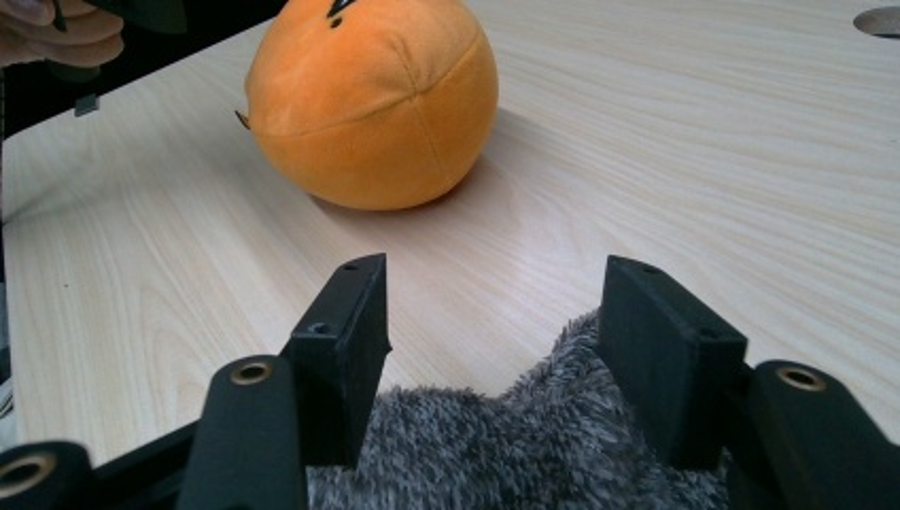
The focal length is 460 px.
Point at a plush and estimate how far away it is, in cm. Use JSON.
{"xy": [370, 86], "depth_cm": 18.9}
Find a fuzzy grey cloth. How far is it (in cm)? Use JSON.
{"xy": [538, 447], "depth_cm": 12.4}
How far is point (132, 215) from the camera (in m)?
0.310
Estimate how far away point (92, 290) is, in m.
0.262
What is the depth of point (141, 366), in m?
0.216
